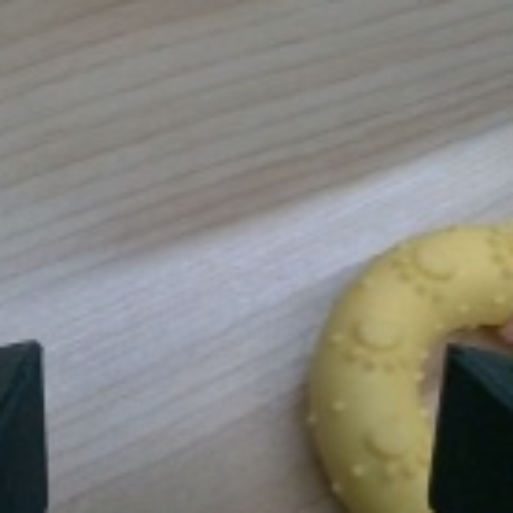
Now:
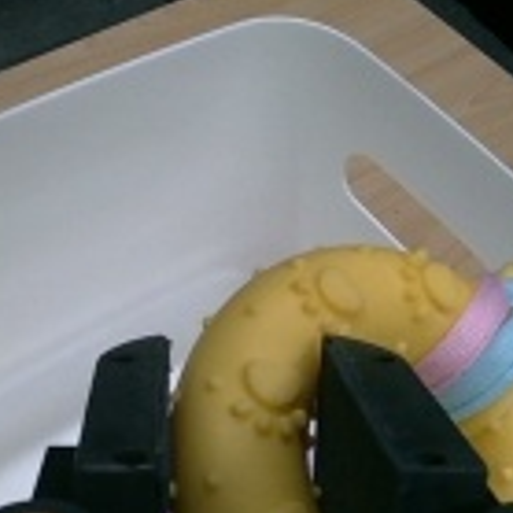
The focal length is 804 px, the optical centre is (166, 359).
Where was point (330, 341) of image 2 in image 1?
moved
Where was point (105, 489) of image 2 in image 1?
on the gripper
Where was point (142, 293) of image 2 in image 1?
out of view
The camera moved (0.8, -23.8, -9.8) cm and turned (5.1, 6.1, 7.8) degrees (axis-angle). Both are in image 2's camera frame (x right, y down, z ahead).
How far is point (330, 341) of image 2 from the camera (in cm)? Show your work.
Same point in image 1: it moved, so can't triangulate
Depth ≈ 10.3 cm
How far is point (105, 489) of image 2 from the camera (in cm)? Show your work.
Same point in image 1: it moves with the camera, so can't triangulate
Depth ≈ 7.8 cm
